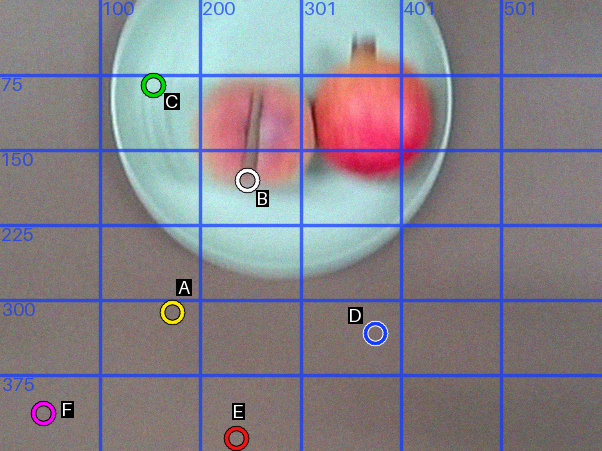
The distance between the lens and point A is 54.0 centimetres.
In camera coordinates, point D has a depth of 54.5 centimetres.
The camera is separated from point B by 46.7 centimetres.
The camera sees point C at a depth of 51.0 centimetres.
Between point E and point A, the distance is 10.9 centimetres.
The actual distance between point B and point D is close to 16.0 centimetres.
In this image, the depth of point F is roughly 54.8 centimetres.
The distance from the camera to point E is 55.3 centimetres.
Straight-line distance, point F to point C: 25.8 centimetres.
